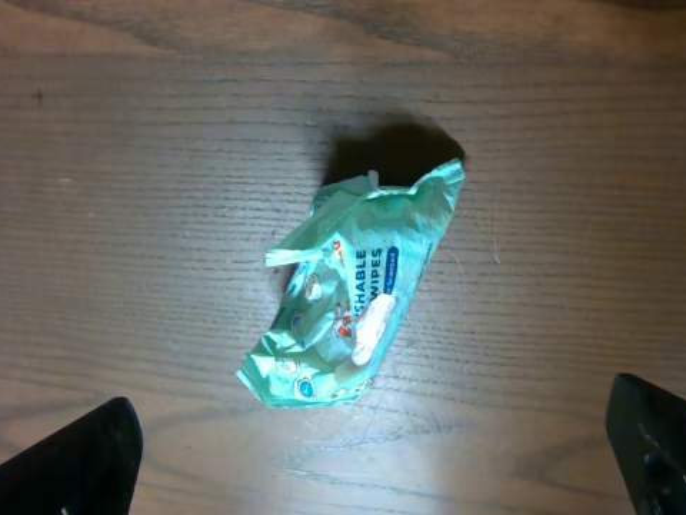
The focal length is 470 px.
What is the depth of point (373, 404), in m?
0.248
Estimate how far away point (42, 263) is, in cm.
22.5
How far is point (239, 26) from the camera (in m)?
0.169
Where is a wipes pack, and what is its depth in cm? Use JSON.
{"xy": [356, 292], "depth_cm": 16.0}
